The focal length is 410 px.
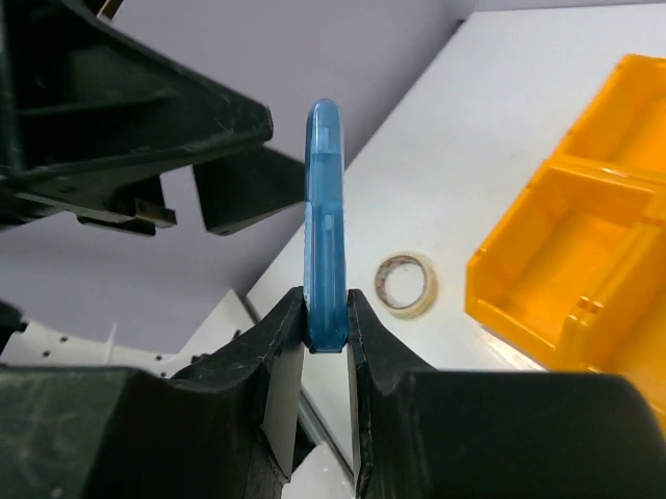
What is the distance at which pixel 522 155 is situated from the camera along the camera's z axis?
54.1 cm

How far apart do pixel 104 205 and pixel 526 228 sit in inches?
15.61

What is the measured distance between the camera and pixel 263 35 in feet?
2.167

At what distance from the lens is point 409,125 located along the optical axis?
0.727 metres

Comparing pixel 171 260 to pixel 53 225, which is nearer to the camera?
pixel 53 225

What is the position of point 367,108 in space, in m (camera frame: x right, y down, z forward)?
(0.051, -0.273, 0.807)

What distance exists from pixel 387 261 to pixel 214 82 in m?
0.465

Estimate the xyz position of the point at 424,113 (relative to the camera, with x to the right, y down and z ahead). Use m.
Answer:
(0.144, -0.233, 0.716)

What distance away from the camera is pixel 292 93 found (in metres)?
0.722

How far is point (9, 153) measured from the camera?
0.126 metres

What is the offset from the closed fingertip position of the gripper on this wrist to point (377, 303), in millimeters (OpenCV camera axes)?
(55, 60, 424)

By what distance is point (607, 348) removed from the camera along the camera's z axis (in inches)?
13.90

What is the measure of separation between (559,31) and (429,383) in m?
0.738

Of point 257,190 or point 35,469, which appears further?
point 257,190

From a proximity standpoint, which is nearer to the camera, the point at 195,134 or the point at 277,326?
the point at 277,326

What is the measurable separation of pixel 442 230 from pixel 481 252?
0.150 meters

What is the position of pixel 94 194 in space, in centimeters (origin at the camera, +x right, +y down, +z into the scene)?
(-8.9, -1.8, 14.5)

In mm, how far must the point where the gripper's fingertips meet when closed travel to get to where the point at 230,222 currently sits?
104

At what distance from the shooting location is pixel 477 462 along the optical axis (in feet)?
0.098

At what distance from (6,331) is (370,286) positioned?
16.89 inches

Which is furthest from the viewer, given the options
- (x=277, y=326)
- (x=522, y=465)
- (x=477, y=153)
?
(x=477, y=153)

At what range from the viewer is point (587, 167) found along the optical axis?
38.9cm

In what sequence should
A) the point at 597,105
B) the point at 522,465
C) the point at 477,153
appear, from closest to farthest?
the point at 522,465 → the point at 597,105 → the point at 477,153

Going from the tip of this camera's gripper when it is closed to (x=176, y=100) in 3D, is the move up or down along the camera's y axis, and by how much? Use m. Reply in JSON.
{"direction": "up", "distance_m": 0.069}

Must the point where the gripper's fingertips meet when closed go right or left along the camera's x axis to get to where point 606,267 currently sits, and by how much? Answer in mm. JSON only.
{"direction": "right", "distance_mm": 225}

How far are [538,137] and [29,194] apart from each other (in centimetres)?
55.9

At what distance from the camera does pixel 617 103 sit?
0.429 metres
